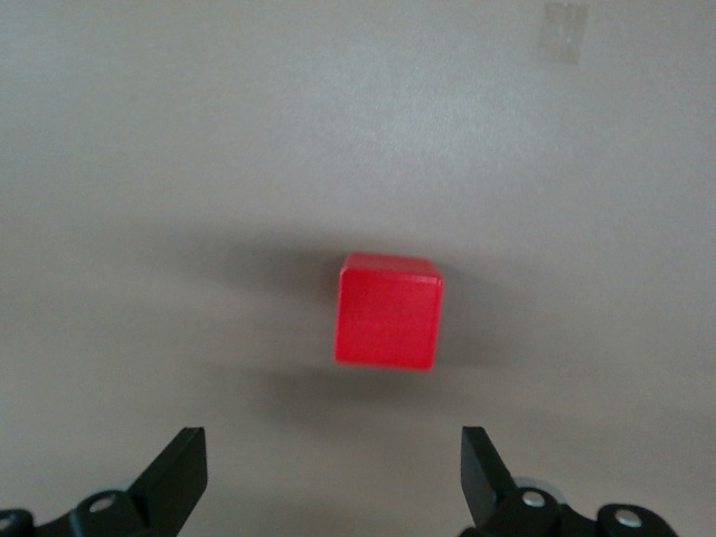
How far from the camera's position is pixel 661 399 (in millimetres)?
267

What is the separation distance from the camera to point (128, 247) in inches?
10.15

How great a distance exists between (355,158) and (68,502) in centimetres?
30.2

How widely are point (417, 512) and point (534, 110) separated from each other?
26.2 cm

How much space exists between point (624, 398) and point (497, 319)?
0.319ft

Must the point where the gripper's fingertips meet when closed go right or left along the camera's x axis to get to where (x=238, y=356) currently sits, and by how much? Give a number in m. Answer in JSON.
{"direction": "left", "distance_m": 0.066}

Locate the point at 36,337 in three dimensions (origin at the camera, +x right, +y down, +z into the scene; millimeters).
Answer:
(-205, 40, 271)

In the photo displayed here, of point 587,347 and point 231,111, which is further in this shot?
point 587,347

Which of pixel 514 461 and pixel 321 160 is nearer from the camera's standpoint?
pixel 321 160

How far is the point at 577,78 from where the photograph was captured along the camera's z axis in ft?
0.758

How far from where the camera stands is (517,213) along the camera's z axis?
0.247 m

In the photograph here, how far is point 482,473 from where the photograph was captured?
12.1cm

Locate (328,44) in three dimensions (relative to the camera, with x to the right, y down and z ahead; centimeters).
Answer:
(-1.8, -12.3, 23.1)

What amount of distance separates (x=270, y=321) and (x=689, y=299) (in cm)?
25.0

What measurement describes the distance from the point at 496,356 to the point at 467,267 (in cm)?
5.9

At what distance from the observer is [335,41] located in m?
0.231

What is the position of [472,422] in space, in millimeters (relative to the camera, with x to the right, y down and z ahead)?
(71, 95, 274)

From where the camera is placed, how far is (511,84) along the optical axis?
0.763 feet

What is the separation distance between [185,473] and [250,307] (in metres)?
0.137

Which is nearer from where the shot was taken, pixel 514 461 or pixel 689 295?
pixel 689 295

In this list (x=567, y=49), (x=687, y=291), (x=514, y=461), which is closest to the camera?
(x=567, y=49)

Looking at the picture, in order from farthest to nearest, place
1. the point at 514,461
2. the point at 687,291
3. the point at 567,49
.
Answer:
the point at 514,461 → the point at 687,291 → the point at 567,49

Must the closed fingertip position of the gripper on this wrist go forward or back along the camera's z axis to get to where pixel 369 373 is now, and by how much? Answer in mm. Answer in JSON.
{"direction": "forward", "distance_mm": 106}

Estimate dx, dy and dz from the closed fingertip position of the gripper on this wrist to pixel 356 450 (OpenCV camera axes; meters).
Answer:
(0.007, 0.053, 0.116)

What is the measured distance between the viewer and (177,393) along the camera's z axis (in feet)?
0.906

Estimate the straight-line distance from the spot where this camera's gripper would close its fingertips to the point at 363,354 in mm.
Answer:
57

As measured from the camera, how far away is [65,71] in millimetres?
238
